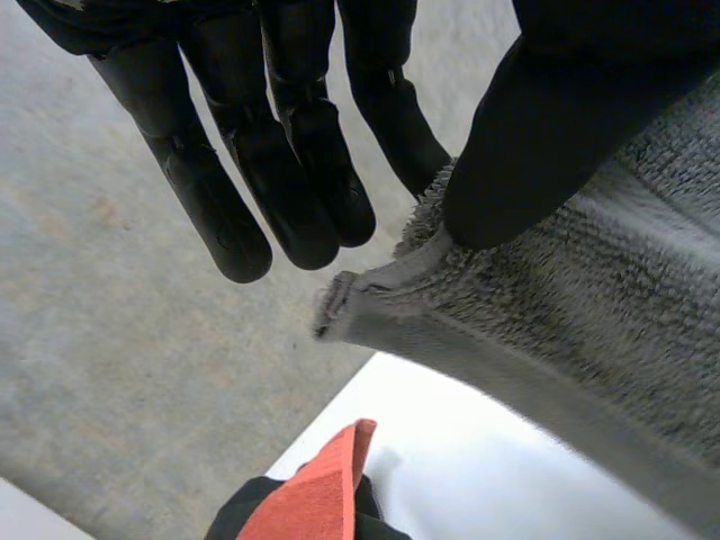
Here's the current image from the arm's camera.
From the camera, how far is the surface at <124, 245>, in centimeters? 57.4
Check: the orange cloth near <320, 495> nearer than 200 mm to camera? no
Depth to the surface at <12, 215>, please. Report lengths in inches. 21.1
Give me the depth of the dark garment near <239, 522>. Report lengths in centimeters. 38.5
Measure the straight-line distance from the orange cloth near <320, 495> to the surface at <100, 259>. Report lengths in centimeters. 41.9
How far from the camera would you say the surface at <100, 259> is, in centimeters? 56.7
